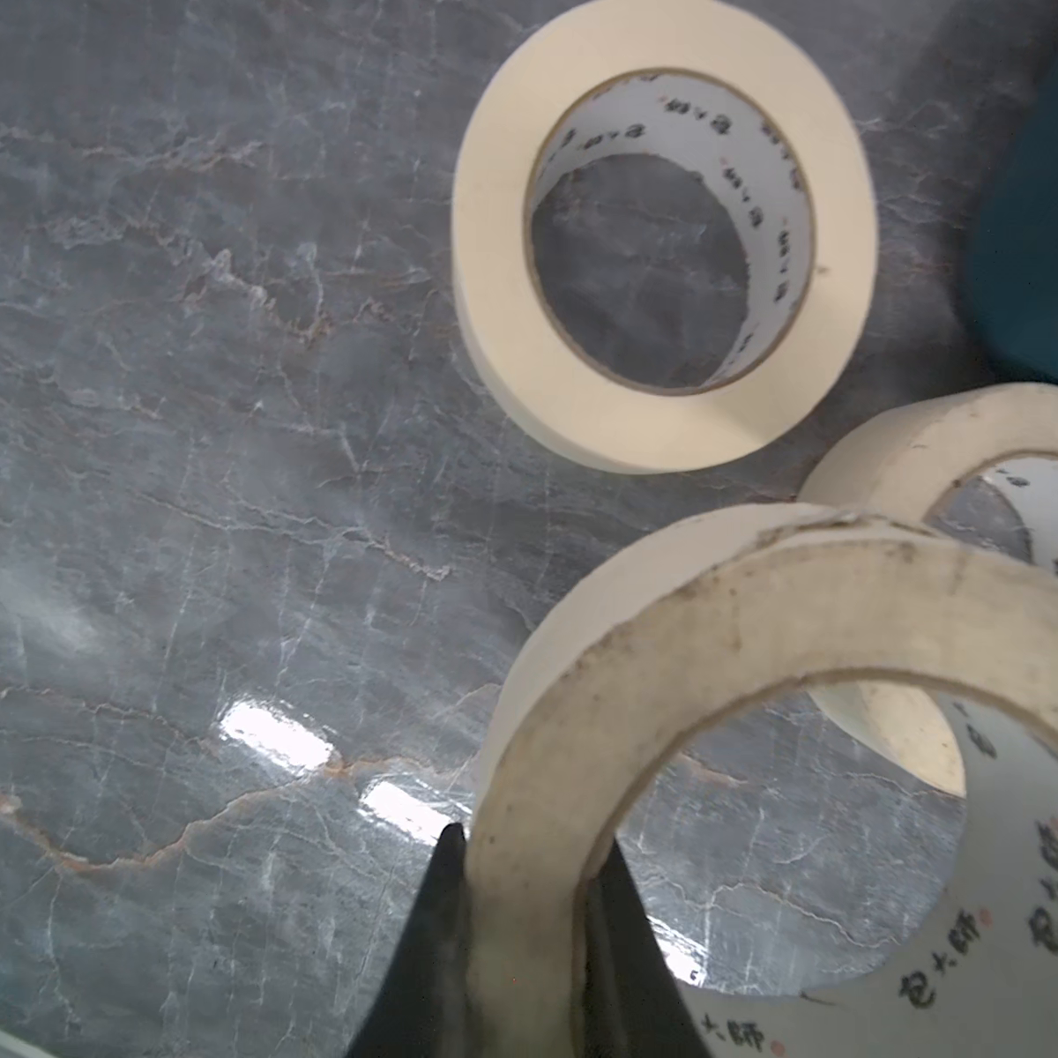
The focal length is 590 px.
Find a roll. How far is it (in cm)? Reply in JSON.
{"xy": [682, 82], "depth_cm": 15.6}
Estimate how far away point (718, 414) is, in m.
0.158
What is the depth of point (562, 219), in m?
0.187
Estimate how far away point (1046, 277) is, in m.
0.159
